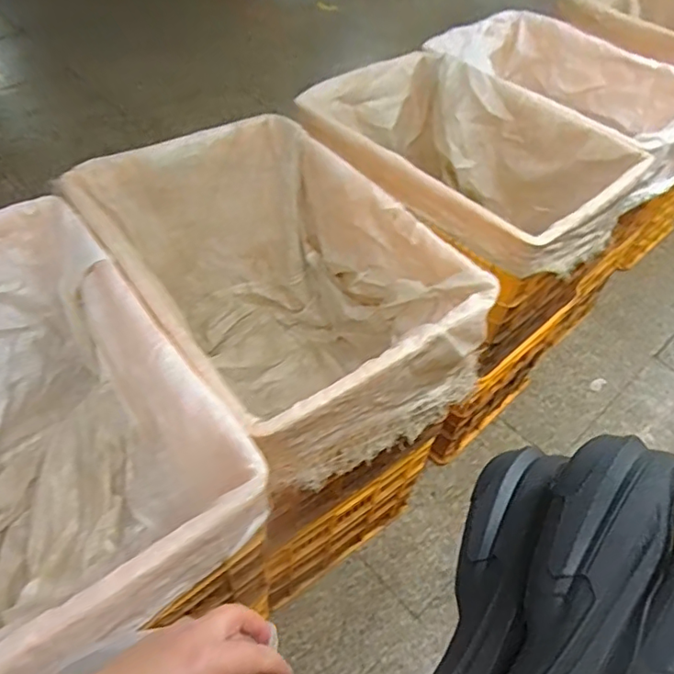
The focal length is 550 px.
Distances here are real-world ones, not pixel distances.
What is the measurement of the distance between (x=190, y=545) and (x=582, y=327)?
5.829 ft

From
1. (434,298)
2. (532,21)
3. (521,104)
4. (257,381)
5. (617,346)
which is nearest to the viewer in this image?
(434,298)

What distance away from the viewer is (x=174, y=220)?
48.18 inches

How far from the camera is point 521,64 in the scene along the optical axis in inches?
69.35

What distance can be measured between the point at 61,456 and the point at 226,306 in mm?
473

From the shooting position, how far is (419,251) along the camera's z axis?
95.3 centimetres

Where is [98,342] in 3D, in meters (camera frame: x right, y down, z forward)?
(-0.414, 0.010, 0.956)

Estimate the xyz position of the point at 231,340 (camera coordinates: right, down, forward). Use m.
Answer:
(-0.238, 0.007, 1.246)

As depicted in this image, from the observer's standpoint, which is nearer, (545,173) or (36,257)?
(36,257)

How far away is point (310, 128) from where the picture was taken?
1.27 meters

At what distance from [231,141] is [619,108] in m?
1.14

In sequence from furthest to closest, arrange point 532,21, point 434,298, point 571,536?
point 532,21 → point 434,298 → point 571,536

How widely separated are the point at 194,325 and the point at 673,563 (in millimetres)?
1213

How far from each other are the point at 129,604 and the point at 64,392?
0.69m

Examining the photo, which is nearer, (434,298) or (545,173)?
(434,298)

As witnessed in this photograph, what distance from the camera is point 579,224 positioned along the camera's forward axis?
102.3 centimetres

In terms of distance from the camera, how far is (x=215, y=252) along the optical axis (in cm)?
129.2

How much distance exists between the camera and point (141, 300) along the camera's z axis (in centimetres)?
81.6

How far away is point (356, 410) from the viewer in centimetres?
78.9

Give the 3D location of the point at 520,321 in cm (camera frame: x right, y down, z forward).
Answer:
(40.5, -3.3, 121.6)

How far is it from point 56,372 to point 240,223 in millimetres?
498

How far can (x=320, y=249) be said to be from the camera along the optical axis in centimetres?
118.0

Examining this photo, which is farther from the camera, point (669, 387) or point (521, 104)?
point (669, 387)
